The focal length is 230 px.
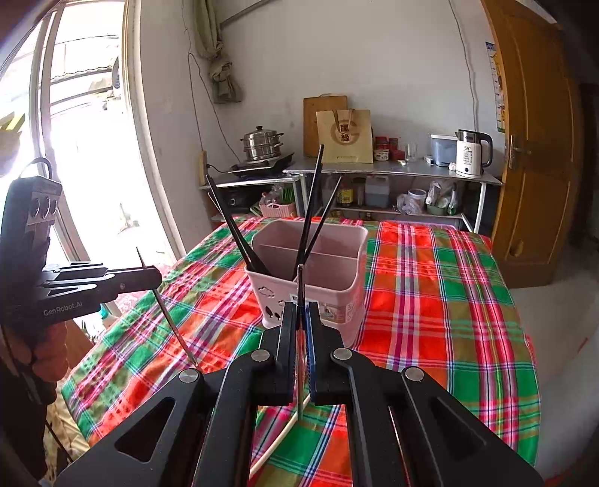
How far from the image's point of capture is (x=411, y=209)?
1.340m

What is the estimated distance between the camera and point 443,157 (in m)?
1.067

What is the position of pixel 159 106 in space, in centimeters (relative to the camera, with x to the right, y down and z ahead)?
(-84.1, -87.4, 100.2)

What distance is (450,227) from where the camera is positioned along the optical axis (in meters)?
1.243

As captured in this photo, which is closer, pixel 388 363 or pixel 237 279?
pixel 388 363

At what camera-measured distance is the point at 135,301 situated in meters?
0.425

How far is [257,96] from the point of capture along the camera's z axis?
1.437 m

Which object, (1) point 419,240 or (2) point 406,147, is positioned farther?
(2) point 406,147

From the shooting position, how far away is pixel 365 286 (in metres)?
0.394

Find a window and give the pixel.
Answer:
[75,150]

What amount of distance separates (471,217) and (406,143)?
0.642 m

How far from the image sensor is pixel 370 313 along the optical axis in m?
0.341

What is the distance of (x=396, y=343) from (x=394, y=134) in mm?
1439

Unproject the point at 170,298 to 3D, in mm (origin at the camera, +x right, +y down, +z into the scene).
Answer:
(-270, 100, 429)

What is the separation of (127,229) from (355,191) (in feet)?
11.942

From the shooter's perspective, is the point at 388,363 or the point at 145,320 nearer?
the point at 388,363

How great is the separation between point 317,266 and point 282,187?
45.31 inches

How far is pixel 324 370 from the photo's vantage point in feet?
0.242
